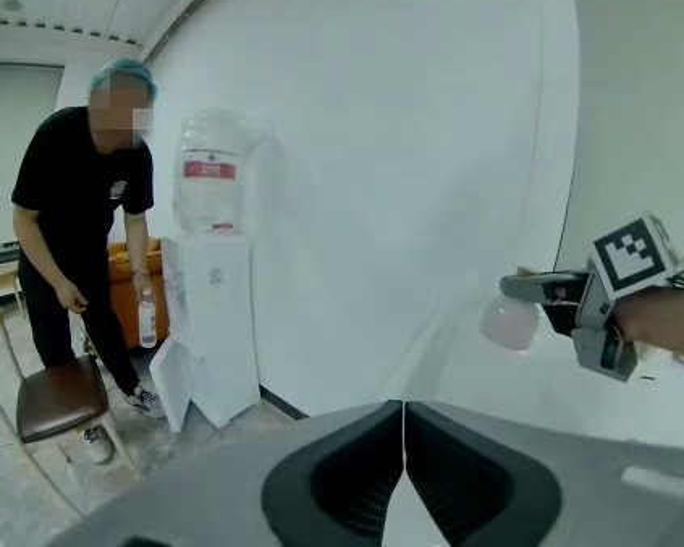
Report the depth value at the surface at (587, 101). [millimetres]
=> 402 millimetres
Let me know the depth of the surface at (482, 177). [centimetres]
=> 50.0 centimetres
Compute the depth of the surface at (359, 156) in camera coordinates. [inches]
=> 27.5 inches
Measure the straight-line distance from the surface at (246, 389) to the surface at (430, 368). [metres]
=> 1.116 metres
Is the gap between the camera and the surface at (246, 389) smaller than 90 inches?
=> Yep
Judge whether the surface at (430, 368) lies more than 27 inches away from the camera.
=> Nope
